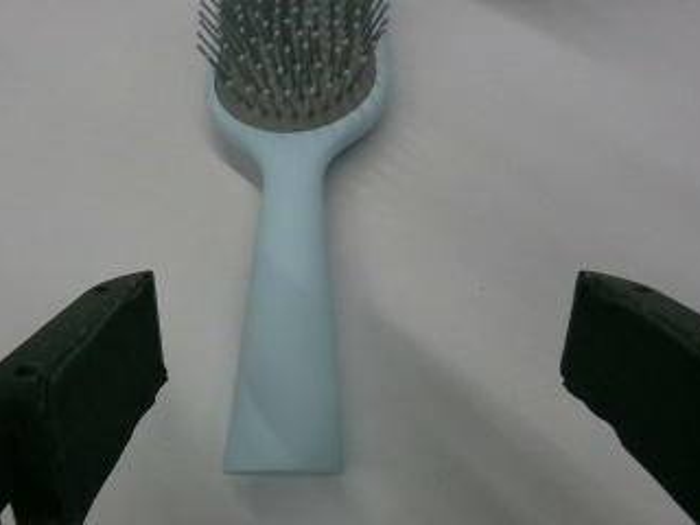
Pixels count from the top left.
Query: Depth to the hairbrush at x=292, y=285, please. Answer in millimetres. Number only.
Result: 139
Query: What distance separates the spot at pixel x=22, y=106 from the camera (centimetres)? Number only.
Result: 20
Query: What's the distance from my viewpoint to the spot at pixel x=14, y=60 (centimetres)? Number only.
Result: 22
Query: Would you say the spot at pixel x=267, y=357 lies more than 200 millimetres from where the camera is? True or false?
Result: false
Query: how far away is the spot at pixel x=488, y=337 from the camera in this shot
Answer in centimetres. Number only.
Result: 15
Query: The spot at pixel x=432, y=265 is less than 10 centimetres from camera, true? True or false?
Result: false
